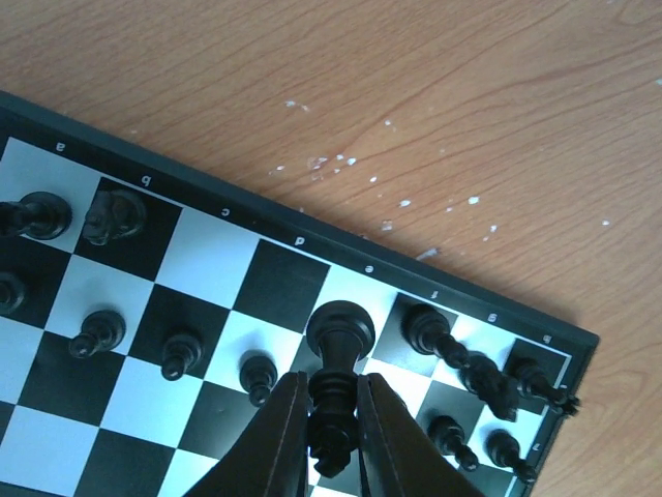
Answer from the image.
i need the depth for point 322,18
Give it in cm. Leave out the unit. 17.2
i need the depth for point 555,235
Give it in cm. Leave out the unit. 20.4
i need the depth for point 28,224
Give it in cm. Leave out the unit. 13.2
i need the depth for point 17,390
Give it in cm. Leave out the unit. 15.4
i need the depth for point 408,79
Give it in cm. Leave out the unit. 18.2
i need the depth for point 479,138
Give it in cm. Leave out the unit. 19.1
